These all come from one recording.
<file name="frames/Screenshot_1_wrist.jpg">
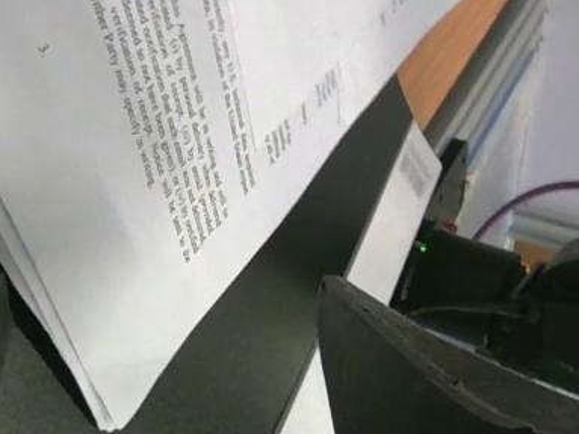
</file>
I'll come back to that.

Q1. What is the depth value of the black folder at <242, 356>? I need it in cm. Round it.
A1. 23

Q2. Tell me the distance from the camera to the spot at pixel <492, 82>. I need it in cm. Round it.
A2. 52

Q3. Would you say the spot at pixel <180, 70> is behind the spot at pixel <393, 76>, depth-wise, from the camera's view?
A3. No

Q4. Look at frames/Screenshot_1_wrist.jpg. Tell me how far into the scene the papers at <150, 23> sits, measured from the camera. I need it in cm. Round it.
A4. 15

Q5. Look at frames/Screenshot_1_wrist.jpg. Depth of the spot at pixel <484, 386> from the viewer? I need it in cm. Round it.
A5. 9

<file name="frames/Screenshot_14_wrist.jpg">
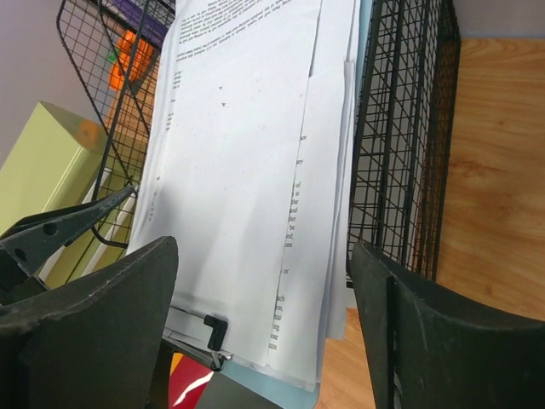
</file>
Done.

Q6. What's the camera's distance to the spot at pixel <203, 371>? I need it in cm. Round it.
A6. 49

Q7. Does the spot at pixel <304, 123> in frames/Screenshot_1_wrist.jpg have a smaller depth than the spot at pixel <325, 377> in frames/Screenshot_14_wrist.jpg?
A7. Yes

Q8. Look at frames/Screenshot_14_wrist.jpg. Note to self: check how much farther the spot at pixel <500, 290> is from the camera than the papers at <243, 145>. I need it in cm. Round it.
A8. 10

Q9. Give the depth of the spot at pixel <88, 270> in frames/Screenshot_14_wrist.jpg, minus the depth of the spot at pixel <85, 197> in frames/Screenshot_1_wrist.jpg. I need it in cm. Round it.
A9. 44

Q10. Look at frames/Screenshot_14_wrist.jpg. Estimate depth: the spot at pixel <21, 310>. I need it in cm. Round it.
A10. 7

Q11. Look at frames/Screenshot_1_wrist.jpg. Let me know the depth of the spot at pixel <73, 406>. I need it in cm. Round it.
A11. 16

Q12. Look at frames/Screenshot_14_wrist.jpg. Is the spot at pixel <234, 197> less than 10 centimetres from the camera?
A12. No

